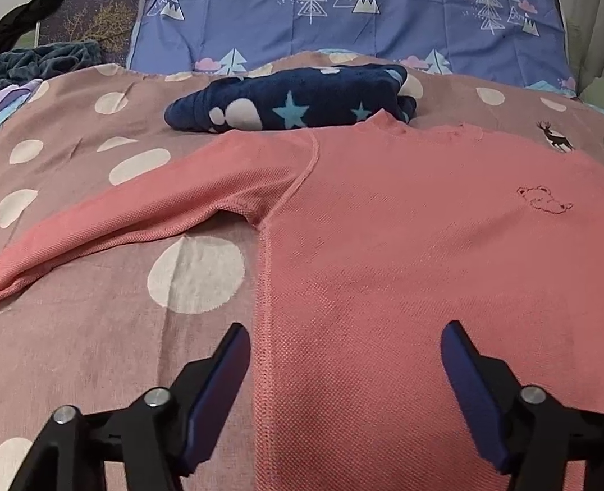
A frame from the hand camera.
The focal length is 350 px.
Measure the straight-line distance from the pink long-sleeved shirt located at (406, 268) to the blue tree-print pillow located at (351, 3).
=> About 95.6 cm
Measure the straight-line distance from the folded navy star blanket located at (294, 105) to the brown polka-dot cover located at (69, 277).
=> About 34.1 cm
Measure the straight-line distance from the point at (312, 380) to the point at (262, 117).
=> About 38.4 cm
Measure the straight-line distance from the point at (195, 350) to the point at (213, 391).
=> About 10.0 cm
Measure the straight-line distance from the point at (498, 163) to the point at (239, 450).
=> About 35.1 cm
